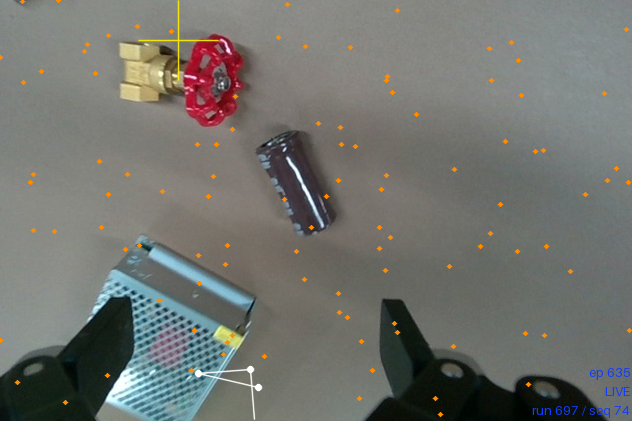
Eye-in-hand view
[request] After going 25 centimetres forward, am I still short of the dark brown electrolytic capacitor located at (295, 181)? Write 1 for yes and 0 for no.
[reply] 0
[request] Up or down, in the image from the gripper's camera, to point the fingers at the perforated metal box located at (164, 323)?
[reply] Down.
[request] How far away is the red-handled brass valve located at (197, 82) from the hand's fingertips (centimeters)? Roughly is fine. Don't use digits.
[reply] Thirteen centimetres.
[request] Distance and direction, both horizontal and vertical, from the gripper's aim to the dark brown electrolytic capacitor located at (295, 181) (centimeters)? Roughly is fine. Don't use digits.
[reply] Right by two centimetres; up by four centimetres.
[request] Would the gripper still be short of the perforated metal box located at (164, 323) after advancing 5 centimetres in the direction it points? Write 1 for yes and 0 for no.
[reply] 1
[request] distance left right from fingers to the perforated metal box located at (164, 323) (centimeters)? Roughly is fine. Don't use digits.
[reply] Left by seven centimetres.
